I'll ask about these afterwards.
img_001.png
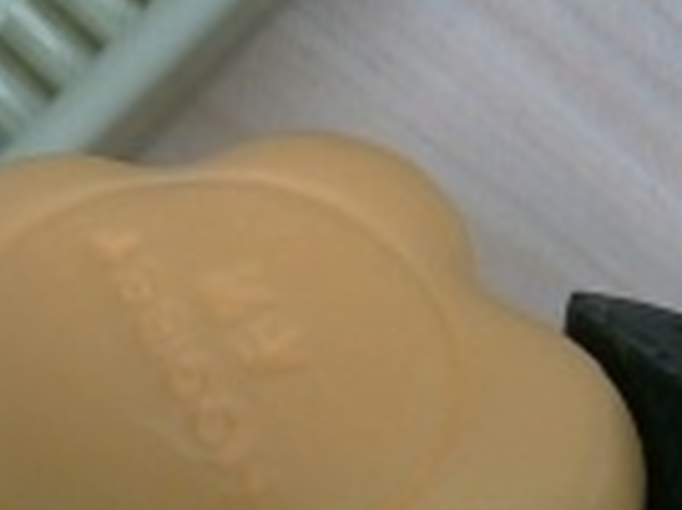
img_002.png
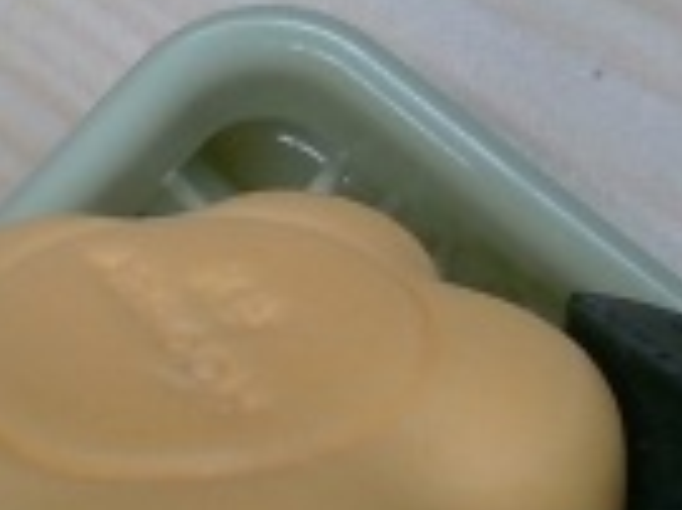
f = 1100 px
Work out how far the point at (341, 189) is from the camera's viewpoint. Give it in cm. Roughly 14.8 centimeters.
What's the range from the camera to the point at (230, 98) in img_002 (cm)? Depth: 14.1 centimeters.
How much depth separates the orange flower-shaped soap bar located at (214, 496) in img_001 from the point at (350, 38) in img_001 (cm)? About 10.3 centimeters.
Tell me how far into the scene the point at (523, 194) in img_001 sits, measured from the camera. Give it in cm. Around 17.5 centimeters.
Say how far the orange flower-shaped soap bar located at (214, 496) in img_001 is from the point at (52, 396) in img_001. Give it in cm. roughly 1.2 centimeters
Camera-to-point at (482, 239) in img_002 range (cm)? About 13.9 centimeters.
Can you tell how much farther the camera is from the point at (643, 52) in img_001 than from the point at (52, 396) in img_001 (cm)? Roughly 10.6 centimeters.
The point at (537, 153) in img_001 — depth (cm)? Around 17.5 centimeters.
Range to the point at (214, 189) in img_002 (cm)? The depth is 14.7 centimeters.
